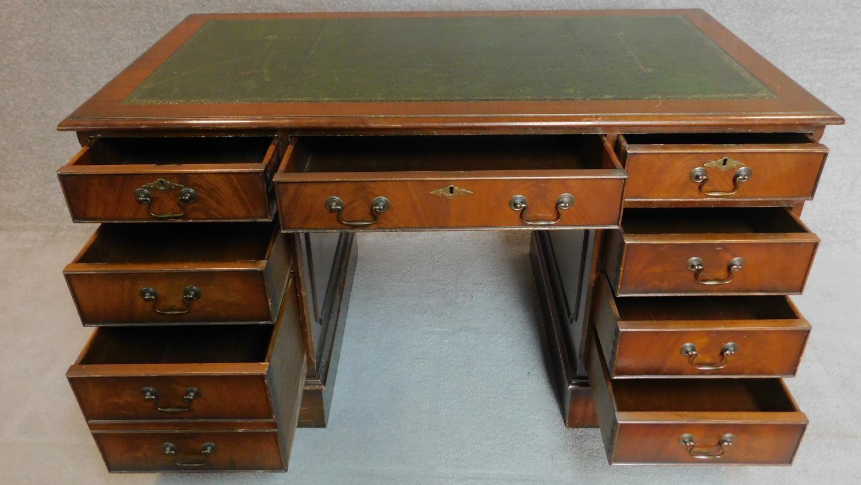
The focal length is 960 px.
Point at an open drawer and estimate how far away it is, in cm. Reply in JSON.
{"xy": [448, 184], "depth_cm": 136.5}
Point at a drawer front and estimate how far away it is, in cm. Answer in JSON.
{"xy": [456, 208], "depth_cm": 139.0}
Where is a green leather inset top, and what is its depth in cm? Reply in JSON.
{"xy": [449, 62], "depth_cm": 162.3}
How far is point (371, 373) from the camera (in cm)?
187.9
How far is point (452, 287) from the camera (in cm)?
215.6
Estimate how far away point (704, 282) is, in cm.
145.7
